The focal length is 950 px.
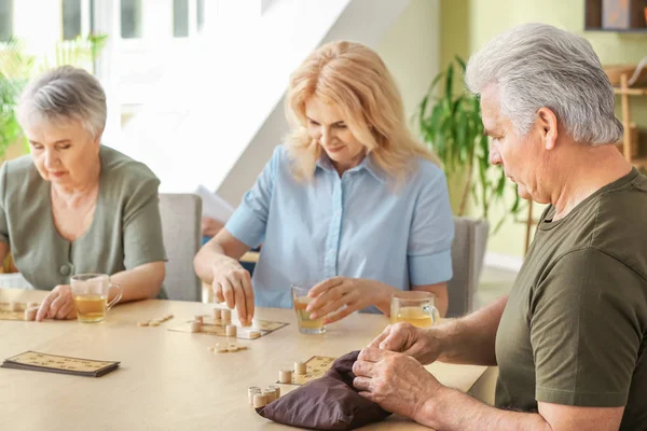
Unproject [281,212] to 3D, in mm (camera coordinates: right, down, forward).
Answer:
(-120, -8, 2740)

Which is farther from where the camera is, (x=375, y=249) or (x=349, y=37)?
(x=349, y=37)

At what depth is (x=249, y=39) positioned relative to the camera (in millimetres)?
4930

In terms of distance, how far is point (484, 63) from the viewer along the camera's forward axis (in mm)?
1533

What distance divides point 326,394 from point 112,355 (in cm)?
59

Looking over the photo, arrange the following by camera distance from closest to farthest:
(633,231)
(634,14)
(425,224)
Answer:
(633,231)
(425,224)
(634,14)

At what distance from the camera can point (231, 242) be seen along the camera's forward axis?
2.78 metres

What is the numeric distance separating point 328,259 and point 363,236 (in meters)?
0.12

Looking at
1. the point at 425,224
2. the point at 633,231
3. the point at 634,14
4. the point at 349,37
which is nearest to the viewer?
the point at 633,231

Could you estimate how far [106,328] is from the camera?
2188 millimetres

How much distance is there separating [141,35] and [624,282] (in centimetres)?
553

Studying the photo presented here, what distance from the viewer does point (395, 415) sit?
5.25ft

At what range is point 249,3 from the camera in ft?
16.4

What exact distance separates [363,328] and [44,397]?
0.79 meters

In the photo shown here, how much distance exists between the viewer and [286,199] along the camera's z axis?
8.98 ft

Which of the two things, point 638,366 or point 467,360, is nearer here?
point 638,366

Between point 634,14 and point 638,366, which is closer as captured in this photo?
point 638,366

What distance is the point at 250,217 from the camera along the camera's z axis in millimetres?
2783

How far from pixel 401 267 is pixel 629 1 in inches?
158

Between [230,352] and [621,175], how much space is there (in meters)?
0.88

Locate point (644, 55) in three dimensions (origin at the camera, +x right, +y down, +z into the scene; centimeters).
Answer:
(208, -104, 614)

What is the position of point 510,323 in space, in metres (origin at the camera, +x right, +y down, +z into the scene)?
(0.31, 0.18, 1.59)

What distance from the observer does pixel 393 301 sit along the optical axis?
2049 mm
